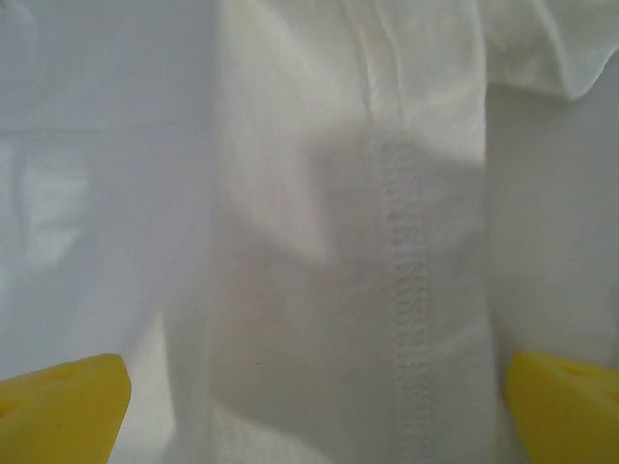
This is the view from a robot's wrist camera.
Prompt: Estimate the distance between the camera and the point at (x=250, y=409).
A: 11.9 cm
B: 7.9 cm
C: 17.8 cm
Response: A

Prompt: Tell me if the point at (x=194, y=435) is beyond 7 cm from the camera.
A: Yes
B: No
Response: A

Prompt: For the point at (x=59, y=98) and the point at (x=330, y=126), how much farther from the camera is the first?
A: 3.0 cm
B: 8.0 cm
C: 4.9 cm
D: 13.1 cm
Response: B

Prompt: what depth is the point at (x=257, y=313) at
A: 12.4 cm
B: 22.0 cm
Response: A

